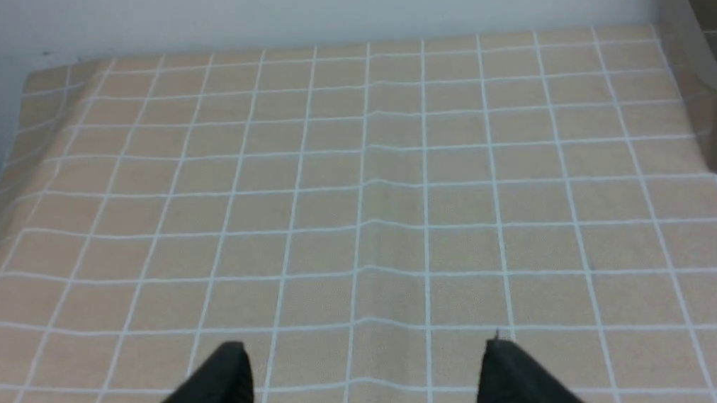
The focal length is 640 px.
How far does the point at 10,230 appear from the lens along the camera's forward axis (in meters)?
0.454

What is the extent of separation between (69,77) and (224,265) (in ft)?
0.984

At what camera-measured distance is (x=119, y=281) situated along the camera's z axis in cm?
41.6

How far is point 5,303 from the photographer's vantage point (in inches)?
15.93

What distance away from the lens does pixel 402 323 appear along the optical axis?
370 mm

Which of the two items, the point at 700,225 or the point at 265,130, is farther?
the point at 265,130

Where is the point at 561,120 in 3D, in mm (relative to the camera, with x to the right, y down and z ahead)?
(150, -60, 478)

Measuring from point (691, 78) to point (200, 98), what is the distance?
1.221 feet

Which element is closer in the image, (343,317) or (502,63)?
(343,317)

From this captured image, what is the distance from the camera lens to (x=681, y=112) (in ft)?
1.537

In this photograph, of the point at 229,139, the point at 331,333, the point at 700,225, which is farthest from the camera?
the point at 229,139

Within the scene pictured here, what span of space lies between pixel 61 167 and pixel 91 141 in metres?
0.033

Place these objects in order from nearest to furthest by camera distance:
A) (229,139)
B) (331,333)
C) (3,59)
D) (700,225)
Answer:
(331,333) < (700,225) < (229,139) < (3,59)

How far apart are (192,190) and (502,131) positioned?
232mm

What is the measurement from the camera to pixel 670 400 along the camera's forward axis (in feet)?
1.058

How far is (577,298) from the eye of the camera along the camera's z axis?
370 millimetres

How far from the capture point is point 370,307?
0.379m

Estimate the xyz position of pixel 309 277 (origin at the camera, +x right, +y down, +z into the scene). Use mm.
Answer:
(-31, 48, 401)

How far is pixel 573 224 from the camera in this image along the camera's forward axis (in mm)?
407

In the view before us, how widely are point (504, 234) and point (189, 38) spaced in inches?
13.93

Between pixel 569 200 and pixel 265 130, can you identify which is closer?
pixel 569 200

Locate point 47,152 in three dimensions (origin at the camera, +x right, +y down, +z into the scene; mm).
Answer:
(-248, -39, 511)

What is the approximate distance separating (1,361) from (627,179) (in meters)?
0.409
